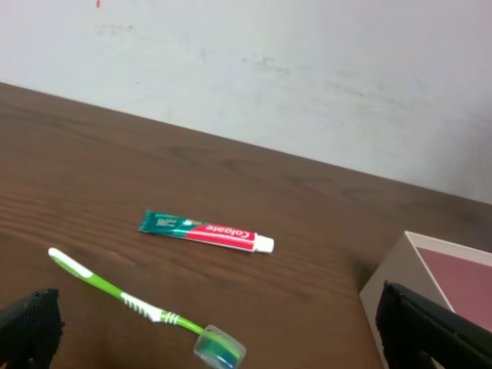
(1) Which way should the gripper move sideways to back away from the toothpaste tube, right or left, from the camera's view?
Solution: Right.
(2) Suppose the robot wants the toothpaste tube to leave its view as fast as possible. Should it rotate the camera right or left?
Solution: Right.
